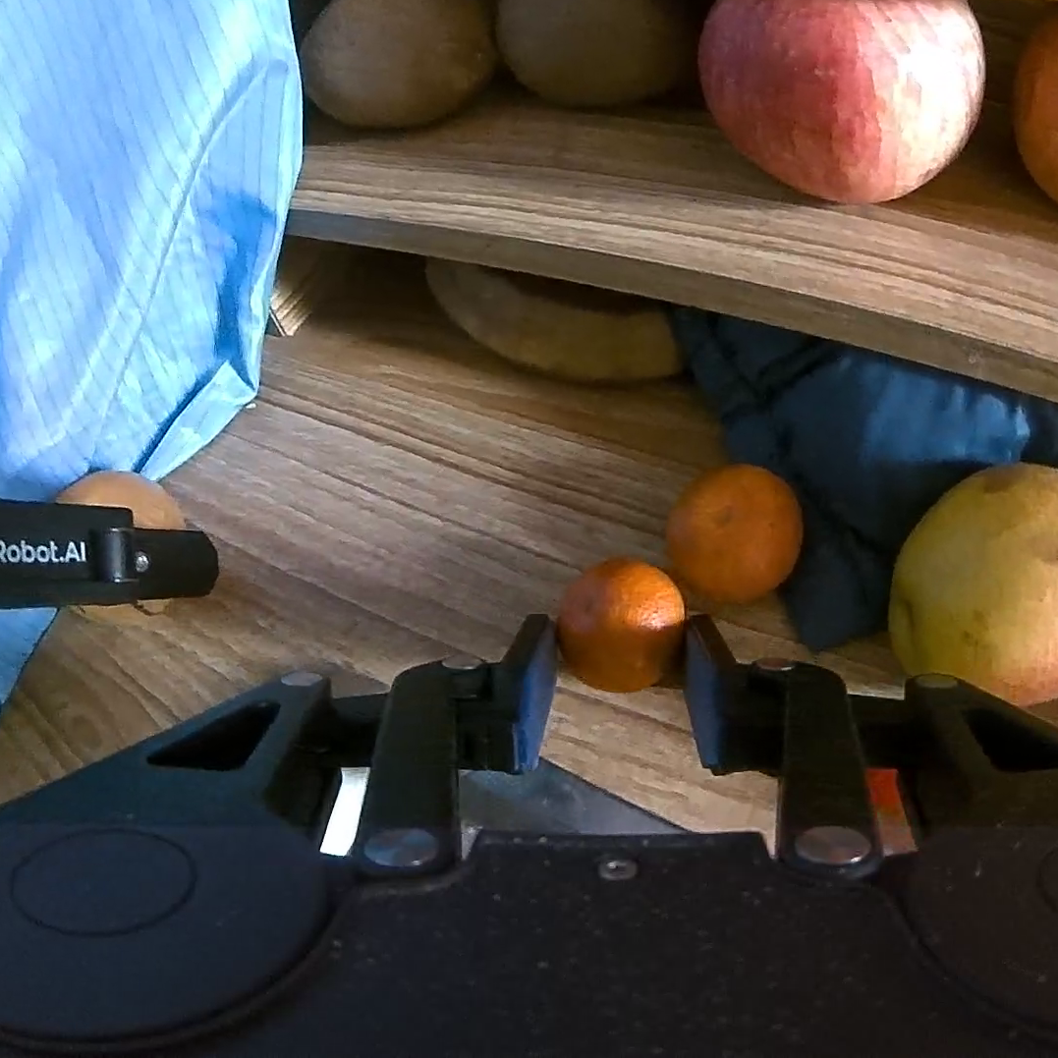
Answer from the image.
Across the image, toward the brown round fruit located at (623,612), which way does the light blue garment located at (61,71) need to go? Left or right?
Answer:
right
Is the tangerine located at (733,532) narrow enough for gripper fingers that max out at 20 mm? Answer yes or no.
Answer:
no
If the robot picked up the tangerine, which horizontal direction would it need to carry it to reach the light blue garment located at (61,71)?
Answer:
left
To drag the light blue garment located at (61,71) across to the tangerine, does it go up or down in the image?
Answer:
down
